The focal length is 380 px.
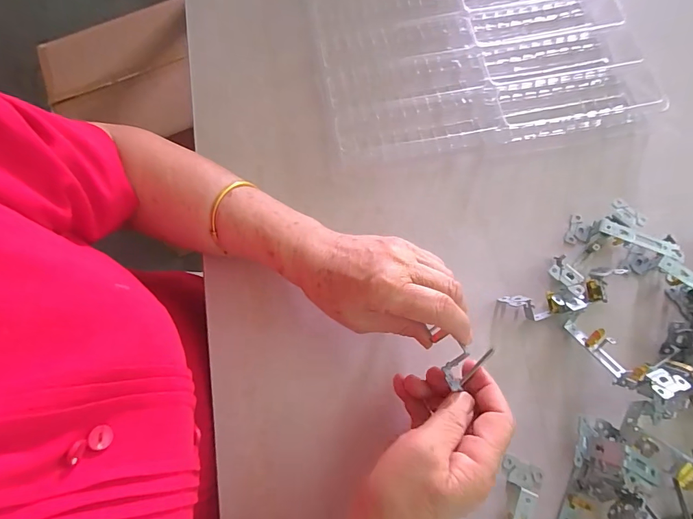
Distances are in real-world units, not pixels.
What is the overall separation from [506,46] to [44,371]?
52.5 centimetres

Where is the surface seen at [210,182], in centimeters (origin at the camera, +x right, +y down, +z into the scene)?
(-11.9, -6.6, 33.7)

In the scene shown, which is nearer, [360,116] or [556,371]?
[556,371]

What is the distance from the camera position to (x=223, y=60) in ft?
1.576

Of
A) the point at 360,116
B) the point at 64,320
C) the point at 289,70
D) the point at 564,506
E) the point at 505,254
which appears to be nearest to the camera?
the point at 64,320

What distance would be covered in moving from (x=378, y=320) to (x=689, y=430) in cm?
28.3

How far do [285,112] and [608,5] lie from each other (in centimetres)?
38.8

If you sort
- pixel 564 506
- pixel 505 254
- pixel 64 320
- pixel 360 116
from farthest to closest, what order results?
1. pixel 360 116
2. pixel 505 254
3. pixel 564 506
4. pixel 64 320

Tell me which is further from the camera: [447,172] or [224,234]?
[447,172]

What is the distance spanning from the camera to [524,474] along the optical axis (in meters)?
0.307

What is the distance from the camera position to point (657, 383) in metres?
0.276

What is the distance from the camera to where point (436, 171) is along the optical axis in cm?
40.3

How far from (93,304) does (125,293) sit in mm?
23

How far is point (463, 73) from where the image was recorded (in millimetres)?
448

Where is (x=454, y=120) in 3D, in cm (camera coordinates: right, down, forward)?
(11.8, -15.2, 42.6)

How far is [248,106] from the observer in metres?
0.460

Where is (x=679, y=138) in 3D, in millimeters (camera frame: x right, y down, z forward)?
(353, -128, 413)

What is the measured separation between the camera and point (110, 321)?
0.228 m

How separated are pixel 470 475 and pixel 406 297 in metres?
0.118

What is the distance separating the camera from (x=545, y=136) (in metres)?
0.417

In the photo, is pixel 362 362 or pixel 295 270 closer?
pixel 295 270

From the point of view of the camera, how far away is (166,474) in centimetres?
21.7

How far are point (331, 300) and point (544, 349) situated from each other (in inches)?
7.91
